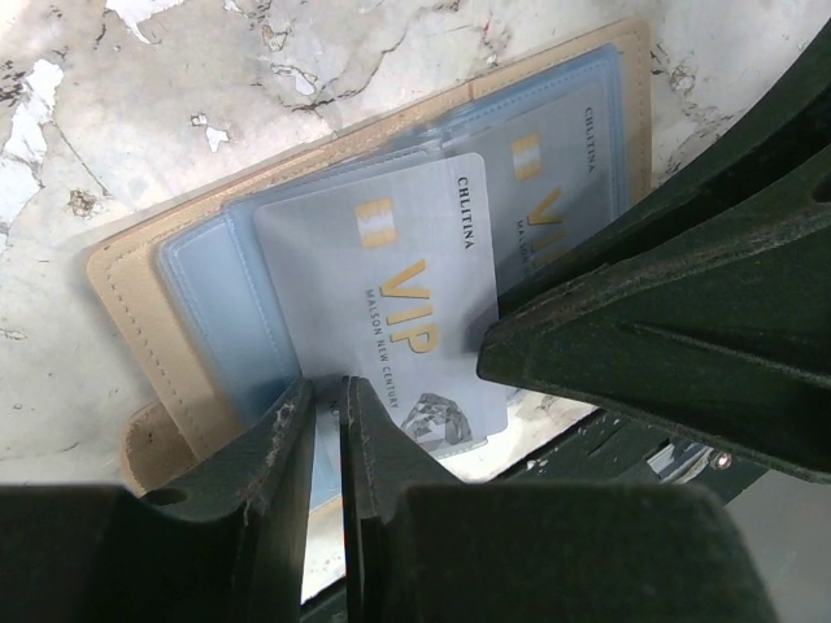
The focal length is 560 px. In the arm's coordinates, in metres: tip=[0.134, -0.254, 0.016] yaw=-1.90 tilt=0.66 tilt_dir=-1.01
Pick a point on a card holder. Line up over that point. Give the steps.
Card holder: at (120, 279)
Where the gripper would land: (325, 384)
Gap right in the picture ~ -0.046 m
Gap up in the picture ~ 0.036 m
Picture right, in the arm's axes = (cos(yaw), sin(yaw)) = (cos(-1.90), sin(-1.90)) = (-0.323, -0.946)
Picture up, in the arm's axes = (-sin(yaw), cos(yaw)) = (0.946, -0.323)
Move = gap right * picture right + gap up * picture up = -0.046 * (-0.323, -0.946) + 0.036 * (0.946, -0.323) = (0.049, 0.032) m
Goal = tip + move = (0.134, -0.254) + (0.049, 0.032) = (0.183, -0.222) m
Length of the move = sqrt(0.049**2 + 0.032**2) = 0.059 m
Already lined up (within 0.02 m)? 0.059 >= 0.02, so no
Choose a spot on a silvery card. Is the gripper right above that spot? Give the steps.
Silvery card: at (387, 286)
Where the gripper would land: (325, 384)
Gap right in the picture ~ 0.015 m
Gap up in the picture ~ 0.028 m
Picture right, in the arm's axes = (cos(yaw), sin(yaw)) = (cos(-1.90), sin(-1.90)) = (-0.323, -0.946)
Picture up, in the arm's axes = (-sin(yaw), cos(yaw)) = (0.946, -0.323)
Move = gap right * picture right + gap up * picture up = 0.015 * (-0.323, -0.946) + 0.028 * (0.946, -0.323) = (0.022, -0.023) m
Goal = tip + move = (0.134, -0.254) + (0.022, -0.023) = (0.156, -0.277) m
Length of the move = sqrt(0.022**2 + (-0.023)**2) = 0.032 m
Lined up (within 0.02 m)? 0.032 >= 0.02, so no
